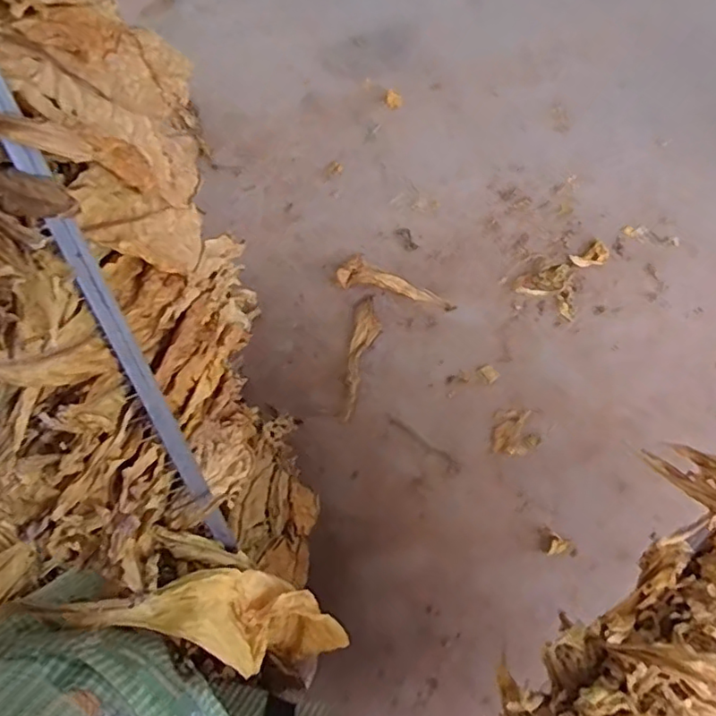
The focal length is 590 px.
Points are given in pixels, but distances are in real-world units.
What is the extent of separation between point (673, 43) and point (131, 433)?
1995mm

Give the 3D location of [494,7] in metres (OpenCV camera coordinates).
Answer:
(0.435, -1.115, 1.887)

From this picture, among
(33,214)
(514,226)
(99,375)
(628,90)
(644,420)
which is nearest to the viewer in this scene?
(33,214)

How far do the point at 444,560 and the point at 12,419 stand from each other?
3.276 ft

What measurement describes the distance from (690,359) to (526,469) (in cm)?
46.9

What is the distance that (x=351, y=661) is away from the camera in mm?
1176

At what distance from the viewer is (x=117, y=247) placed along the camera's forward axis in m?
0.466

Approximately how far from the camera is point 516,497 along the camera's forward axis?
1.270 m

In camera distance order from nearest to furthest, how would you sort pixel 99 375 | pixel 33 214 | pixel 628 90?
1. pixel 33 214
2. pixel 99 375
3. pixel 628 90

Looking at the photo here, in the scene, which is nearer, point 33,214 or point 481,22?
point 33,214

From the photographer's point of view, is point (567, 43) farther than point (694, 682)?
Yes

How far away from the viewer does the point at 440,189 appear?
61.44 inches

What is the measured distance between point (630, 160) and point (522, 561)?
109.7cm

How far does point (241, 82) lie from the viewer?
5.432 ft

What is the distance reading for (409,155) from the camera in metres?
1.591

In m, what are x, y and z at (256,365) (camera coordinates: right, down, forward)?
(-0.240, 0.018, 1.398)

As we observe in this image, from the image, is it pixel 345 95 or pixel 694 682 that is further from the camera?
pixel 345 95

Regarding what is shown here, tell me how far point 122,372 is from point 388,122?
1.363 m

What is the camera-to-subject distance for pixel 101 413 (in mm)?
438

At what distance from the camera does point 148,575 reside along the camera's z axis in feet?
1.612

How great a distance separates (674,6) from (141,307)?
2.085m

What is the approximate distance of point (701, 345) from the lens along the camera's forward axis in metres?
1.378

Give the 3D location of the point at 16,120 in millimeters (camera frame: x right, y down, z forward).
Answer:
(-193, -135, 336)
